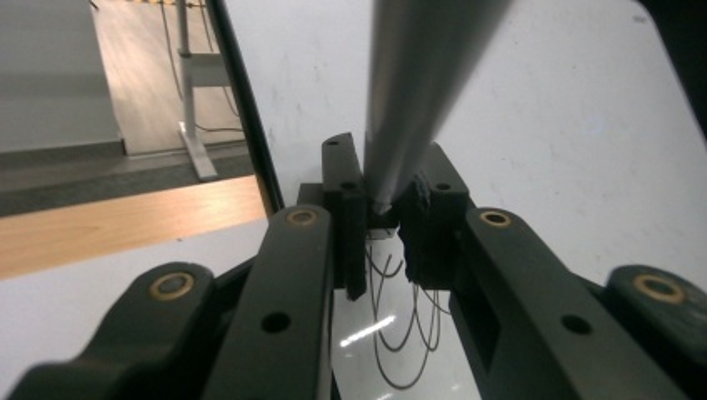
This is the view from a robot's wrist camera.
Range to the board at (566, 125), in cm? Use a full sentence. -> The camera is separated from the board at (566, 125) by 20.6 centimeters.
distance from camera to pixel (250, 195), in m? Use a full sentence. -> Looking through the camera, pixel (250, 195) is about 0.387 meters away.
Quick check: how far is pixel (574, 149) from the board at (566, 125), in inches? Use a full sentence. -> From pixel (574, 149) to the board at (566, 125) it is 0.6 inches.
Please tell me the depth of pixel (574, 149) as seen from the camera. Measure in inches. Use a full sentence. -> The estimated depth of pixel (574, 149) from the camera is 8.0 inches.
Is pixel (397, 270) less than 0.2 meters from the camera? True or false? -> True
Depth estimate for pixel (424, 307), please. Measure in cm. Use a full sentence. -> Pixel (424, 307) appears at a camera distance of 12.6 centimeters.
